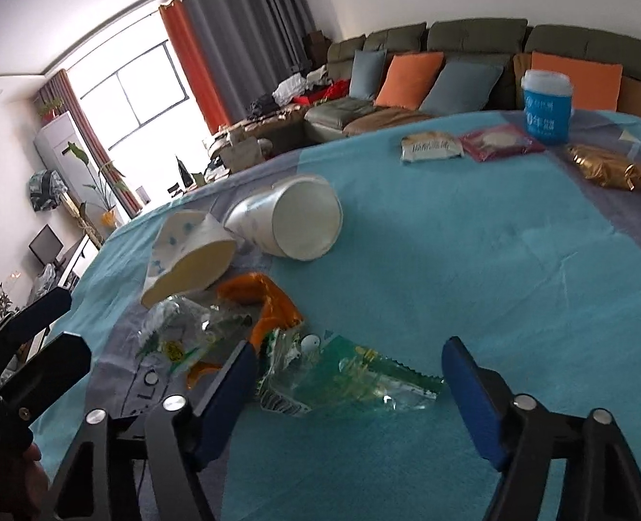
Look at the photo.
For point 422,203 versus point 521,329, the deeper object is point 422,203.
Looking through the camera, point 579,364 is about 8.7 cm away.
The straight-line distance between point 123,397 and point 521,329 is 25.3 cm.
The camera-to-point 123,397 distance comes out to 16.4 cm.
